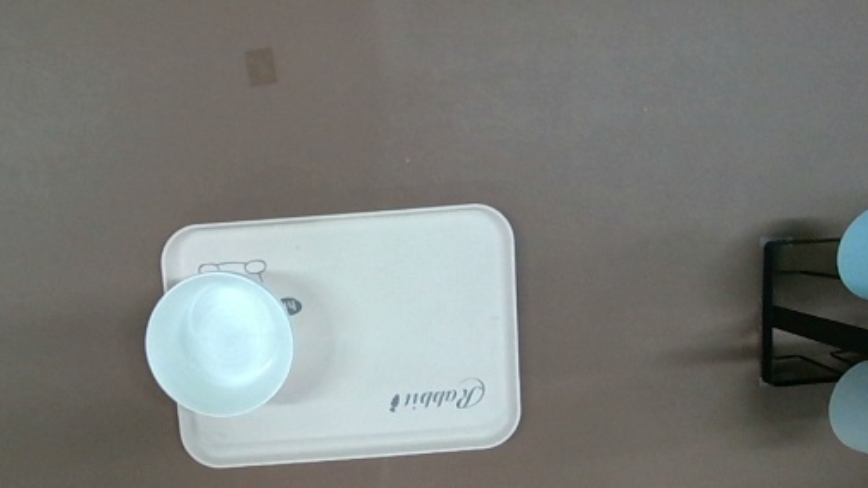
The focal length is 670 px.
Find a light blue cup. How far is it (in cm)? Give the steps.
Location: (221, 345)
Edge pixels: (145, 344), (293, 344)
Size in pixels = 293 - 145 = 148 px
True size ≈ 12.0 cm
Depth = focal length * true size / size in pixels = 670 * 12.0 / 148 = 54.3 cm
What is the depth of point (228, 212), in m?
0.58
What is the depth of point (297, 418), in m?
0.61
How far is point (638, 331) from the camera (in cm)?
59.7
